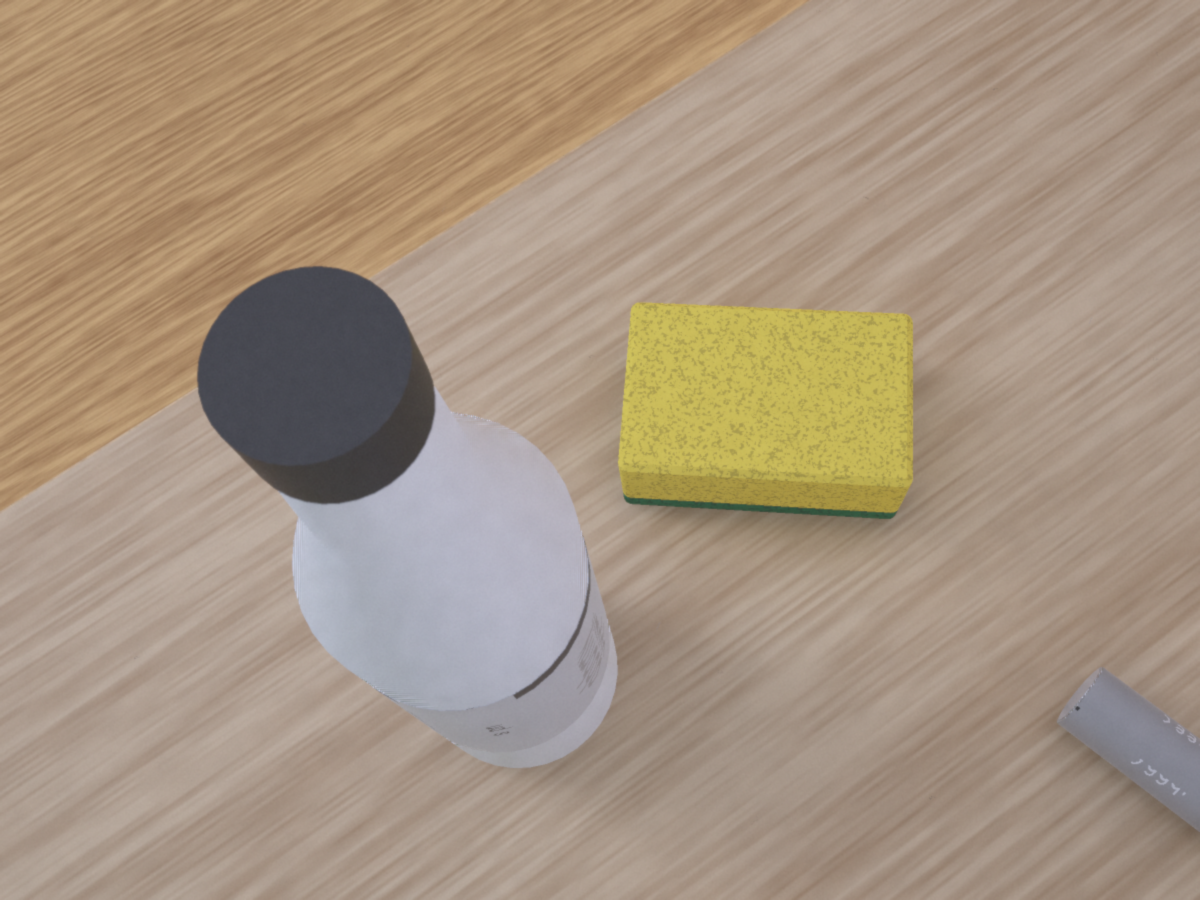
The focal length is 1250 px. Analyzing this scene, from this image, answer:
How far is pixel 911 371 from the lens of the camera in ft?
1.240

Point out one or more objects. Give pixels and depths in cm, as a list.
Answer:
- sponge (768, 410): 37.5 cm

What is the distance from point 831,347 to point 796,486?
0.044 meters

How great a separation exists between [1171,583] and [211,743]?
29.9 cm

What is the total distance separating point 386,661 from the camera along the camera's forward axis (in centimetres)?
24.1

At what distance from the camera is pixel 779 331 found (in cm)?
38.4

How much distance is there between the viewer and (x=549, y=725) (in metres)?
0.323

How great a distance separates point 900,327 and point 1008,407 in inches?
2.12

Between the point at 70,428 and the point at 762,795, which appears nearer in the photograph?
the point at 762,795

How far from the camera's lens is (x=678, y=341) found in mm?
385

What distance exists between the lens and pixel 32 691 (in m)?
0.397

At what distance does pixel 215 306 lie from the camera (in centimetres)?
112.8

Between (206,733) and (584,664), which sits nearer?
(584,664)

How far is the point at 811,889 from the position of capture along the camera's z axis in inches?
14.19

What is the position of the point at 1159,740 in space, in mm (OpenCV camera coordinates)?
(155, 81, 348)

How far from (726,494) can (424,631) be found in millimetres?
171

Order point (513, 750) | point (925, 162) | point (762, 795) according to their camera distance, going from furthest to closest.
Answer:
point (925, 162) → point (762, 795) → point (513, 750)

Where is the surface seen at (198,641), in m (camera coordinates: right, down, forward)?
(-0.128, 0.061, 0.399)
